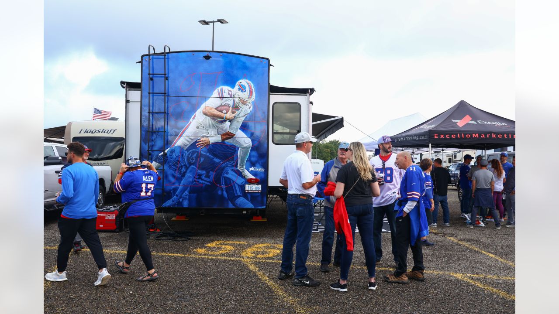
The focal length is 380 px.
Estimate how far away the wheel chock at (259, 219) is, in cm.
860.2
